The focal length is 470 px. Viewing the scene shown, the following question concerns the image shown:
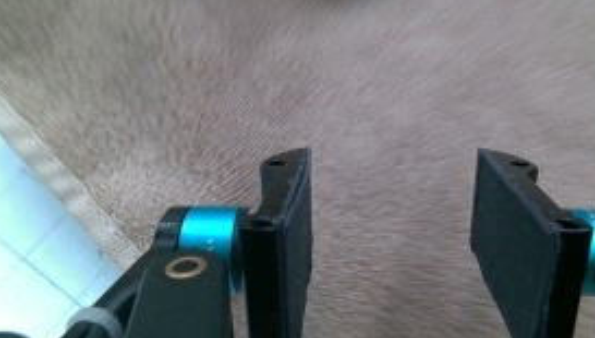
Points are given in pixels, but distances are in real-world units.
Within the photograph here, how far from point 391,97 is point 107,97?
93mm

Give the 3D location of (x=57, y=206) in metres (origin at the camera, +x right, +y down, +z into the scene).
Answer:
(-0.073, 0.011, 0.153)

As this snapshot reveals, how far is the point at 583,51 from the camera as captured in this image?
0.502 feet

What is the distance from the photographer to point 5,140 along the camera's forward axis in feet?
0.51

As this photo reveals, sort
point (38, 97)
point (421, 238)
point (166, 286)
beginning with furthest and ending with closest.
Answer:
point (38, 97) > point (421, 238) > point (166, 286)

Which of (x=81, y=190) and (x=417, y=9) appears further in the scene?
(x=417, y=9)

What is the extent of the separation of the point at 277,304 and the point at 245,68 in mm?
108

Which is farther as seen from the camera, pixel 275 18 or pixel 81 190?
pixel 275 18

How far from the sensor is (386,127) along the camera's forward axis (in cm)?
15.0

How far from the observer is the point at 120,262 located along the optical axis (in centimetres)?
13.2

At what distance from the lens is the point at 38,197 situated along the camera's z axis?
0.510 feet

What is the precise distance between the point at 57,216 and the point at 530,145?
0.480ft

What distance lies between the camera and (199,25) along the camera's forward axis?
0.17 m

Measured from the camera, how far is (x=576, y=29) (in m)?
0.16

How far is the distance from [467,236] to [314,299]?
1.82 inches

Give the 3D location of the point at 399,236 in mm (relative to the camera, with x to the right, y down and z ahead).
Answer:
(29, 19, 133)

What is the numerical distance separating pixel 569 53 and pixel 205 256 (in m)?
0.14

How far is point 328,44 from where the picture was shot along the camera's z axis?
0.17 m

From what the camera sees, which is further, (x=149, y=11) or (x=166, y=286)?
(x=149, y=11)

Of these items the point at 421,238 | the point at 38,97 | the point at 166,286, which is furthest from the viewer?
the point at 38,97

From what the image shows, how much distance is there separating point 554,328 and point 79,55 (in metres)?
0.16

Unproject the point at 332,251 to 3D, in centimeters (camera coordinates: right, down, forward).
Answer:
(1.0, 2.3, 13.4)

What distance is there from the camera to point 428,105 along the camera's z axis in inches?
5.97
